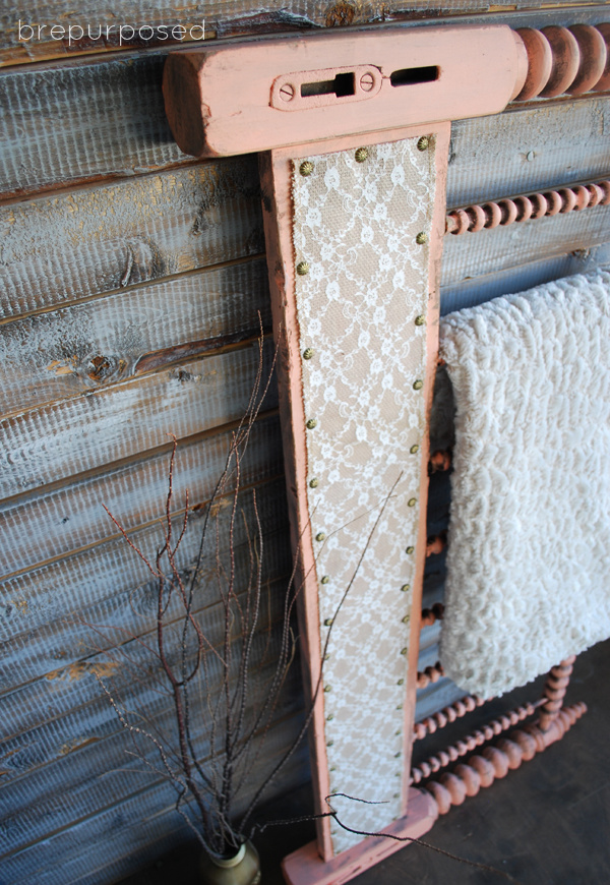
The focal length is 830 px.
Depth-wise, which is further back, the lace fabric panel or the metal plate with slot? the lace fabric panel
Say the depth of point [153, 53]. Round it. Say it as you would aloud. seventy-four centimetres
the depth at the pink wooden board at [302, 465]? Round it. Say it as you would aloud. ninety-one centimetres
